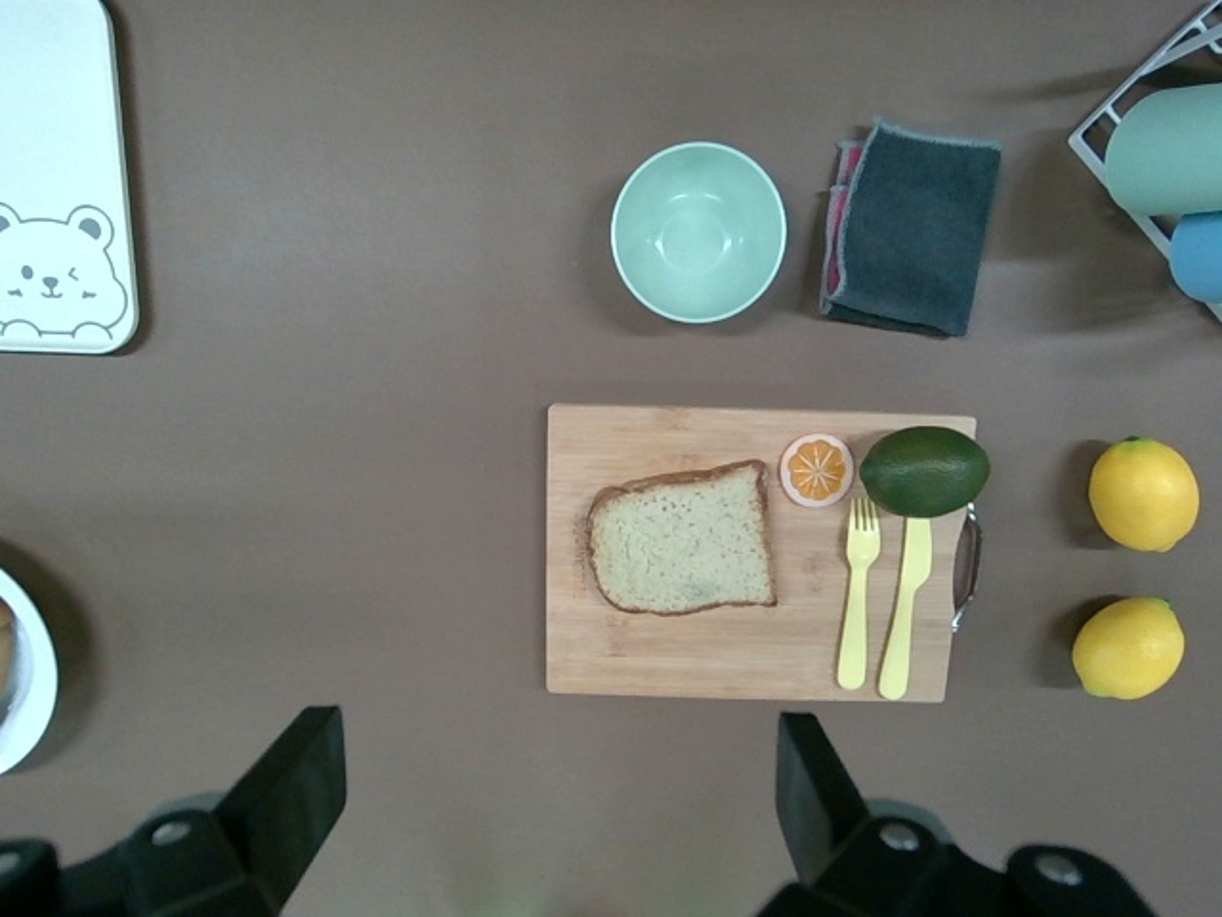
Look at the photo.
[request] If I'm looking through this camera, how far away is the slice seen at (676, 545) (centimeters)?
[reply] 56.7 centimeters.
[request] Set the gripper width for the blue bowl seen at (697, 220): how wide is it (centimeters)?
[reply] 11.9 centimeters.
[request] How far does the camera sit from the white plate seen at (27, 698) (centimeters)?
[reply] 60.5 centimeters.
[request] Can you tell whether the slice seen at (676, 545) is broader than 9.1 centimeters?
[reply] Yes.
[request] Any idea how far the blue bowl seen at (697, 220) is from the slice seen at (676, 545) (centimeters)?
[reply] 24.2 centimeters.
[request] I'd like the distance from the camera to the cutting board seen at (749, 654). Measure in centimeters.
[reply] 60.1 centimeters.
